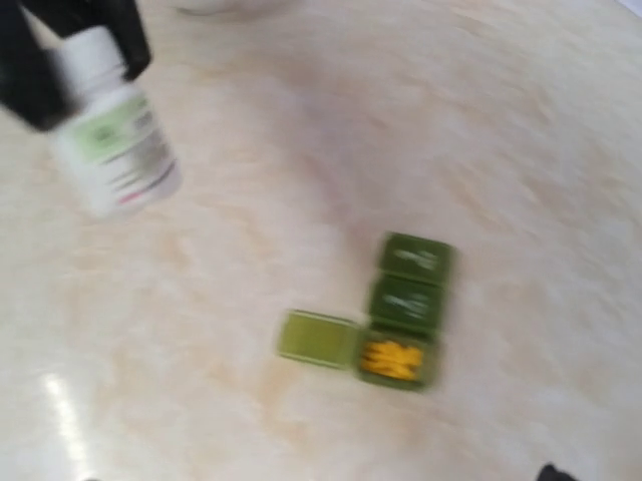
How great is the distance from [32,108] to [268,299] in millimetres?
210

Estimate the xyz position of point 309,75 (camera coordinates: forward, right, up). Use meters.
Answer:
(0.417, -0.006, 0.138)

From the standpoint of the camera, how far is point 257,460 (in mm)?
256

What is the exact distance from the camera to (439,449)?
0.26m

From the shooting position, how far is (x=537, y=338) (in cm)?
28.8

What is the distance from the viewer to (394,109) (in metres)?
0.39

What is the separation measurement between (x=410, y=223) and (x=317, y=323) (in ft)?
0.33

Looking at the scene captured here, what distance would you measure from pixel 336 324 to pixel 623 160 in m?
0.27

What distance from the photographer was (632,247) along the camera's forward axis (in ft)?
1.05

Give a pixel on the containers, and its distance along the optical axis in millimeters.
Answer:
[407,302], 276 millimeters

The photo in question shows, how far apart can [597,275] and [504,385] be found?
0.340 ft

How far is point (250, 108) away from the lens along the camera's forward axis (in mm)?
397

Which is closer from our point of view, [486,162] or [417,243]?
[417,243]

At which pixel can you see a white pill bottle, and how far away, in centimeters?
[117, 145], 12.4 centimeters

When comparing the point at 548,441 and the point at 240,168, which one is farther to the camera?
the point at 240,168

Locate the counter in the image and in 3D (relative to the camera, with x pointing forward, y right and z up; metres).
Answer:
(330, 120), at (0.387, 0.011, 0.092)

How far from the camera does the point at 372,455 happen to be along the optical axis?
0.840 feet

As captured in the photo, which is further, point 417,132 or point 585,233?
point 417,132

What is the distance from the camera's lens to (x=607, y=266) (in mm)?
312

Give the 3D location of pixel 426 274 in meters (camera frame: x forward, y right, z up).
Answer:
(0.285, 0.062, -0.019)
